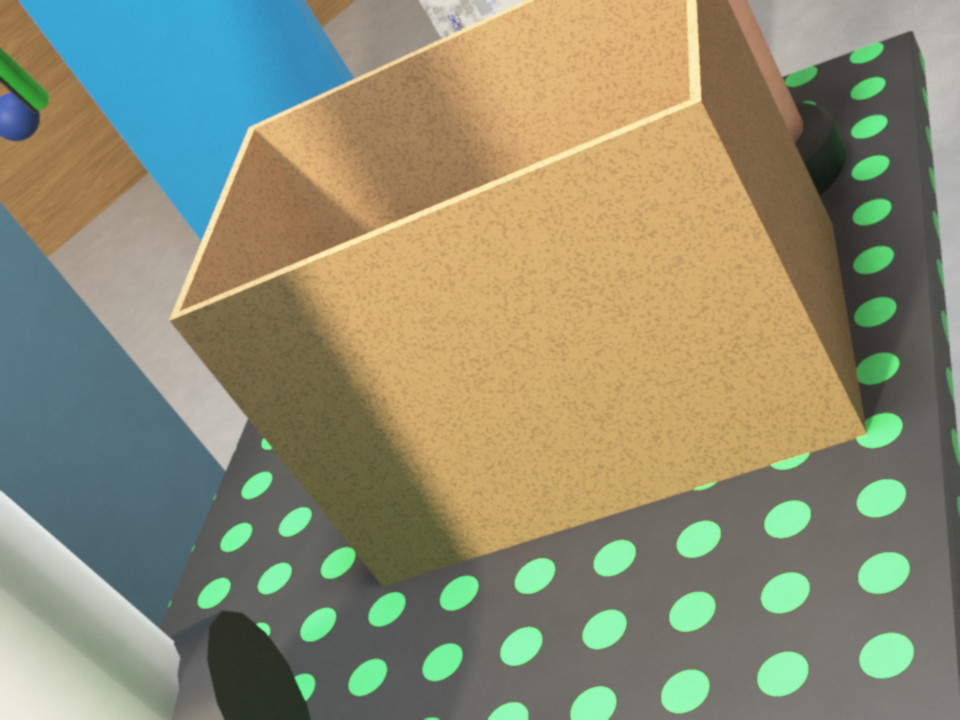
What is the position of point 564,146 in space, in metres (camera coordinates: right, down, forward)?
(0.052, -0.131, 0.923)

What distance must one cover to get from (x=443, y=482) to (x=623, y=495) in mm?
101

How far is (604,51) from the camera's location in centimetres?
88.0

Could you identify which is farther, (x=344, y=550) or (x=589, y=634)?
(x=344, y=550)

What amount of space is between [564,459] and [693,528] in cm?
7.9

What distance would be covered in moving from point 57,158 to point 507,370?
378.7 centimetres

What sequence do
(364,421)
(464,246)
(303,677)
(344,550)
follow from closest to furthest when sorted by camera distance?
(464,246), (364,421), (303,677), (344,550)

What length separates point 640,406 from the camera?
793 mm

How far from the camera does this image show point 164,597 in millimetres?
1400

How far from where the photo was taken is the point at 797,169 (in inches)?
34.90

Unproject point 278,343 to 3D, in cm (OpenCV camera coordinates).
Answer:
(-10.6, -0.9, 78.9)

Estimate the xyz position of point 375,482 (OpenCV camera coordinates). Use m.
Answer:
(-0.059, 0.069, 0.846)

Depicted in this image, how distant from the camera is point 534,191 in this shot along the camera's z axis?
2.348 ft

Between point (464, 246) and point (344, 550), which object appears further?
point (344, 550)

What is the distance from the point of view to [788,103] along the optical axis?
0.964 meters

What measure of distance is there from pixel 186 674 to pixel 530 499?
24.2 cm

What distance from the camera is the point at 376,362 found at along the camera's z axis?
79.1 centimetres

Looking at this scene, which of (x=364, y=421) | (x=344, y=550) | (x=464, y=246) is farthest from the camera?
(x=344, y=550)

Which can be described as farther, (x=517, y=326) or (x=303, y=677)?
(x=303, y=677)

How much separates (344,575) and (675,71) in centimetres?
36.5

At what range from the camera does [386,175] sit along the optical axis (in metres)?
0.948

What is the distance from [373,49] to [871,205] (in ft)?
11.511

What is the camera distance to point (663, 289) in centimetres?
74.5
